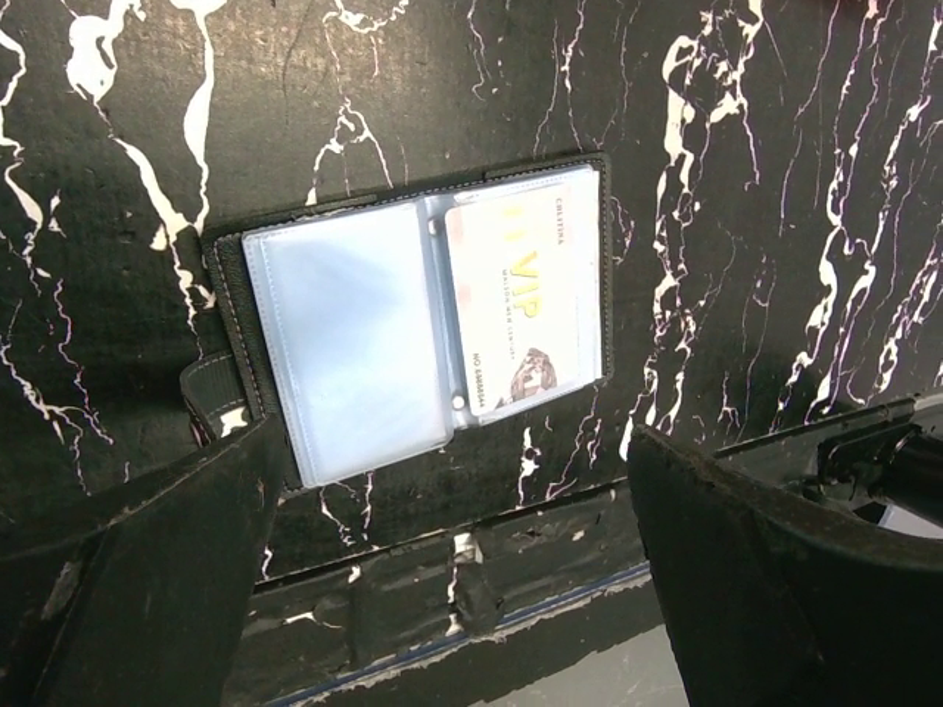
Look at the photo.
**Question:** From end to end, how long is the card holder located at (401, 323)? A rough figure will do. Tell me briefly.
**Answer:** Somewhere around 15 centimetres.

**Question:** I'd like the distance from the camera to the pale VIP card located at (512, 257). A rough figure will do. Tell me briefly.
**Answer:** 22 centimetres from the camera.

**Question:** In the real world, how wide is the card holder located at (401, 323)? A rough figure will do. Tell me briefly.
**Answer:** About 10 centimetres across.

